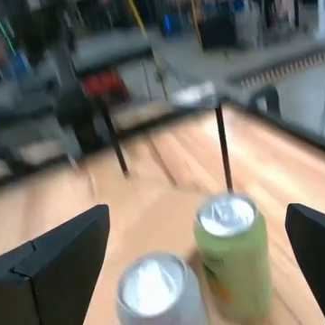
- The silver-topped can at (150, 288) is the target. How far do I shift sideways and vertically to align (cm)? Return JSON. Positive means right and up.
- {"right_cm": -2.8, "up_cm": -10.0}
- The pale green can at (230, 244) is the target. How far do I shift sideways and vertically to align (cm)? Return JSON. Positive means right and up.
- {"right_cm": 3.5, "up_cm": -8.9}
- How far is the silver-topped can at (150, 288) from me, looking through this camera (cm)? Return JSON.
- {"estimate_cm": 20.7}
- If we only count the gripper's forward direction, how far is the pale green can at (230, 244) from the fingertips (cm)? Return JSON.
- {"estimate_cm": 10.4}
